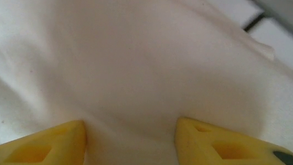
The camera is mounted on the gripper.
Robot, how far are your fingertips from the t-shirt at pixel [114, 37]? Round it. 2 in
